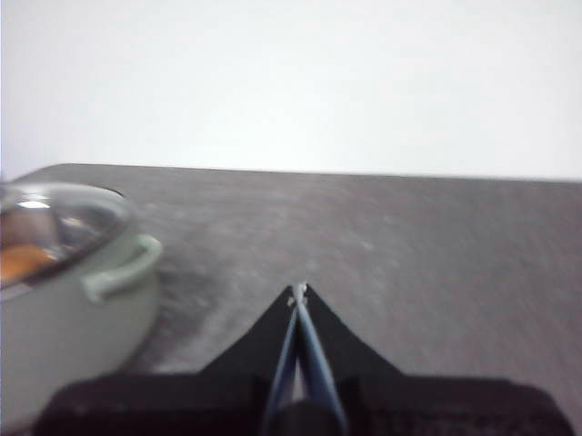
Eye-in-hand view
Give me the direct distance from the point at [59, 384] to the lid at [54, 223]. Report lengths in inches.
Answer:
About 8 inches.
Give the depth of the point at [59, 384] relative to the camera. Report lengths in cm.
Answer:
About 32 centimetres.
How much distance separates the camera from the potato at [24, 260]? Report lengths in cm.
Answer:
About 38 centimetres.
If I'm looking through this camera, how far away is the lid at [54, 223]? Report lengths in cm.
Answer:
About 45 centimetres.
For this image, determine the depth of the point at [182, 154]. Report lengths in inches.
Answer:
About 36 inches.
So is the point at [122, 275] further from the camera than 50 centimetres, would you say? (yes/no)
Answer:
No.
